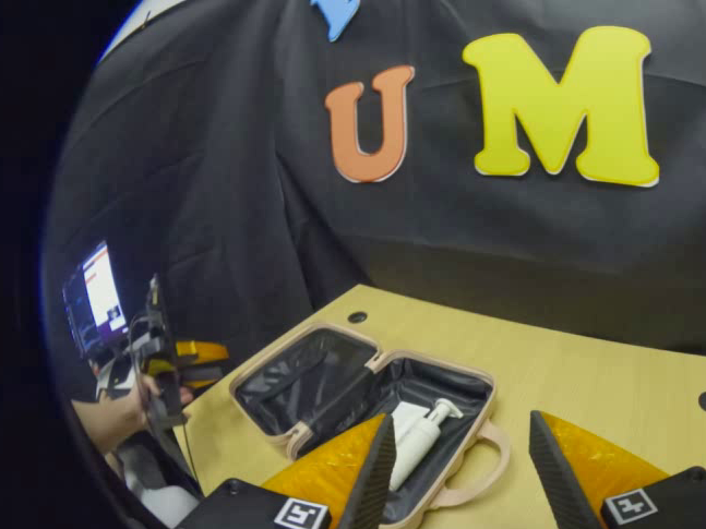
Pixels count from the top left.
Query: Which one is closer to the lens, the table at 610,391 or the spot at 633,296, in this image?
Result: The table at 610,391.
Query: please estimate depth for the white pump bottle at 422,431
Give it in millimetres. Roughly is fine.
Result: 443 millimeters.
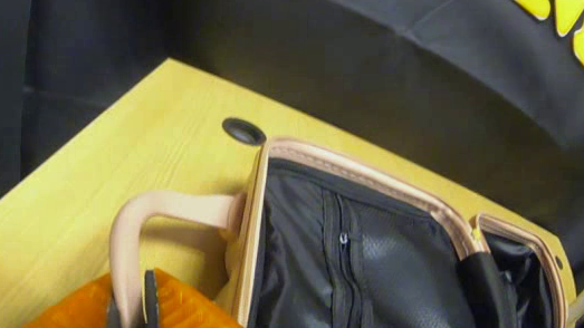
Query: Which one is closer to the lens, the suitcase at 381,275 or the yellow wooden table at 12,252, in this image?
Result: The yellow wooden table.
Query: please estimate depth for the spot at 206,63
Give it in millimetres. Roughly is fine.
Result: 434 millimeters.
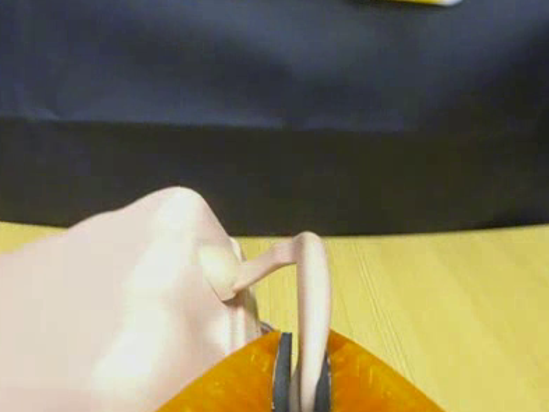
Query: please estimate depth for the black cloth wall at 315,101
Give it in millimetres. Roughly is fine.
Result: 447 millimeters.
